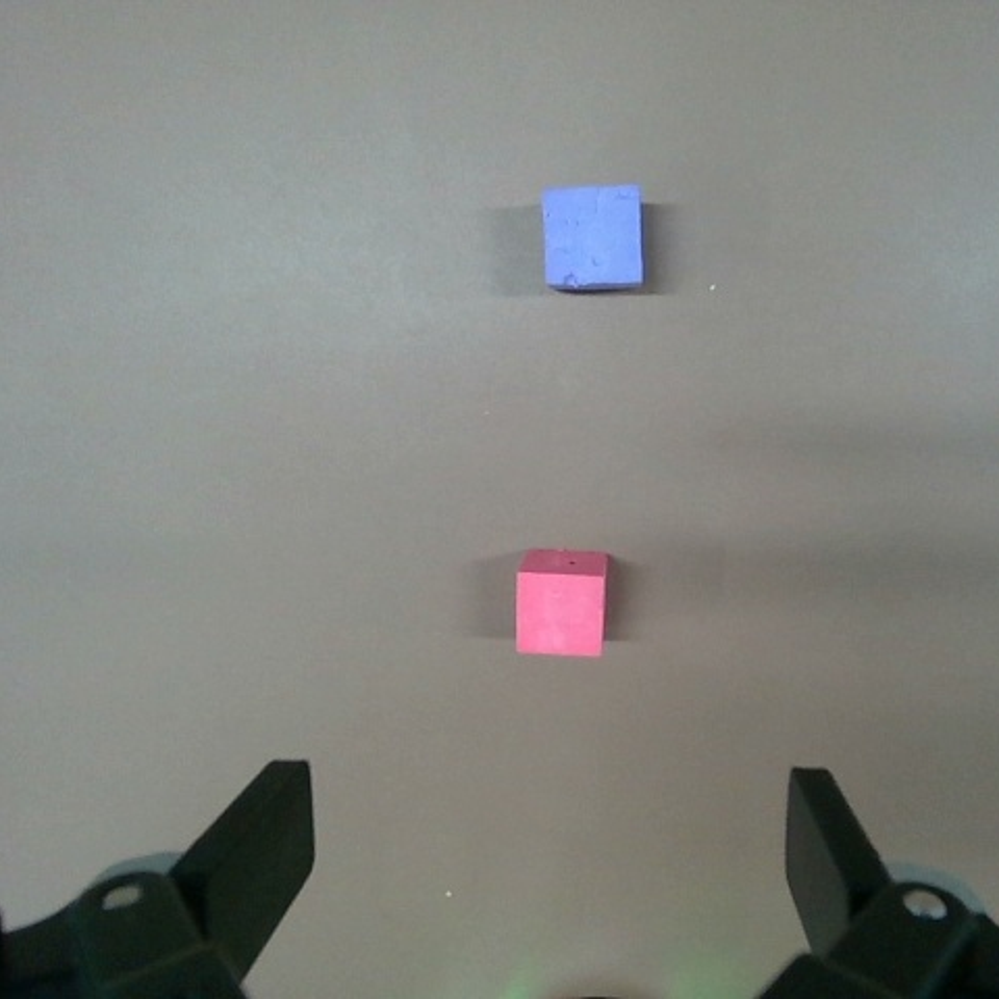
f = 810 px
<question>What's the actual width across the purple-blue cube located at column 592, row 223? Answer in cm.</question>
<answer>5.9 cm</answer>
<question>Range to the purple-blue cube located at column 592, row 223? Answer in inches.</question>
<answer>19.9 in</answer>
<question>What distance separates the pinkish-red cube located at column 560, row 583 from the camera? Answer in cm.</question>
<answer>55.6 cm</answer>
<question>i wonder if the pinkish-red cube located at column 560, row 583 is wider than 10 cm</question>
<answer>no</answer>
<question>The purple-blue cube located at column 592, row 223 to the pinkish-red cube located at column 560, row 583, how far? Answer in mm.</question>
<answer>237 mm</answer>
